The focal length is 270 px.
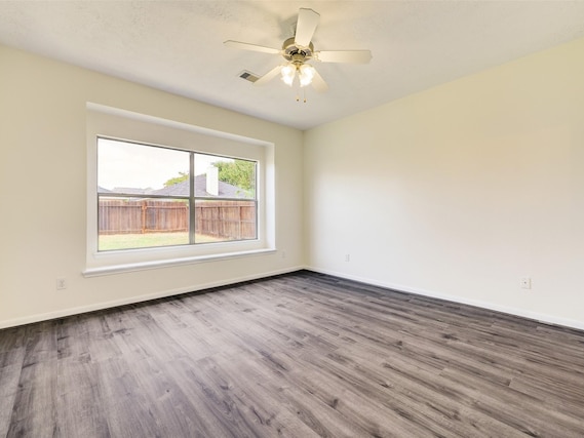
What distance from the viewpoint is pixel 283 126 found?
5.00 metres

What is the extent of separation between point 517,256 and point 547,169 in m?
0.94

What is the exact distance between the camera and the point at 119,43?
2.62 m

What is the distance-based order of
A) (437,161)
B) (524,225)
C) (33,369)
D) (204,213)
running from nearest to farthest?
(33,369) < (524,225) < (437,161) < (204,213)

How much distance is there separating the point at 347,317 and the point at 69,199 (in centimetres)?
330

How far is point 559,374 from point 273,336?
85.1 inches

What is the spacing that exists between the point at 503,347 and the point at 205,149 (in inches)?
173

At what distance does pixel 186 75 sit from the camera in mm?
3184

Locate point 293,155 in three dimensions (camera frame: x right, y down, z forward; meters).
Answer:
(0.03, -1.22, 5.18)

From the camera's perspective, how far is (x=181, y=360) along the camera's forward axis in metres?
2.14

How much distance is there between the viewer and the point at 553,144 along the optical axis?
2568 mm

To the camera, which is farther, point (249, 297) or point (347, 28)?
point (249, 297)

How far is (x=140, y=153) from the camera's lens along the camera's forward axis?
3815mm

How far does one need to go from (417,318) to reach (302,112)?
132 inches

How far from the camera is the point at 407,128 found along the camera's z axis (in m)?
3.70

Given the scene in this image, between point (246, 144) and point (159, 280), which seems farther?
point (246, 144)

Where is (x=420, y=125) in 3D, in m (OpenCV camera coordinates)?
(1.74, -1.26, 3.57)

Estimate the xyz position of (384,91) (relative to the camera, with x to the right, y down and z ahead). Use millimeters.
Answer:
(1236, -1694, 3534)

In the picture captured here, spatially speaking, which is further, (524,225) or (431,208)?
(431,208)

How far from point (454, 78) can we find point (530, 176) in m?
1.44

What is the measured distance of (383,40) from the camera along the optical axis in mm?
2463

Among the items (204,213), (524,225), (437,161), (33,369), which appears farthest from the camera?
(204,213)

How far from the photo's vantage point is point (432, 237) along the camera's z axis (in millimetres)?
3473
